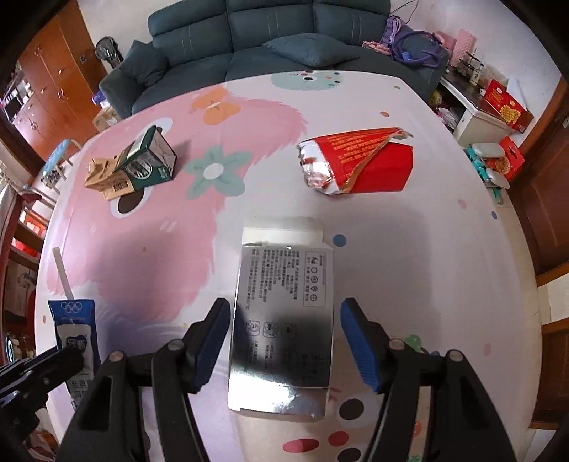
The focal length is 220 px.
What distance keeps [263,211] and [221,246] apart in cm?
4.3

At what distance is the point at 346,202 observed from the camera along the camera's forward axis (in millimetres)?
175

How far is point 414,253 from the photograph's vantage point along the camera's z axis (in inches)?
6.08

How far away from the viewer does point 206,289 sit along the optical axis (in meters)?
0.152

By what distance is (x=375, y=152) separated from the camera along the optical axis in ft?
0.477

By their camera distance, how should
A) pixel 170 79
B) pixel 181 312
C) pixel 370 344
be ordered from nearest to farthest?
pixel 370 344, pixel 181 312, pixel 170 79

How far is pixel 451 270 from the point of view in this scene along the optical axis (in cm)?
14.6

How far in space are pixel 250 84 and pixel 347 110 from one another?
0.159 meters

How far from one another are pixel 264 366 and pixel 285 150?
0.187 meters

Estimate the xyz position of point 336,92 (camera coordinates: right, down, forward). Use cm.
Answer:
(7.3, -21.5, 24.6)

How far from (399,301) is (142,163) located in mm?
256

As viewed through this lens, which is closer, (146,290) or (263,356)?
(263,356)

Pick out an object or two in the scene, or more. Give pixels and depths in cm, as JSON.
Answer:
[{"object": "flat silver box", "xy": [285, 320], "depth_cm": 12.0}, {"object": "table", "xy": [445, 249], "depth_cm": 15.3}, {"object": "torn red carton", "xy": [359, 164], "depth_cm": 14.5}]

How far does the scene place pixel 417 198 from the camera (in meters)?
0.173

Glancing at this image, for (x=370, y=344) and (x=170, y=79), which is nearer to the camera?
(x=370, y=344)

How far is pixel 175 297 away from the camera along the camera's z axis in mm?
151

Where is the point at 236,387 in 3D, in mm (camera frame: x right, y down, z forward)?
(-27, 81, 101)

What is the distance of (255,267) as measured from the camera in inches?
5.28
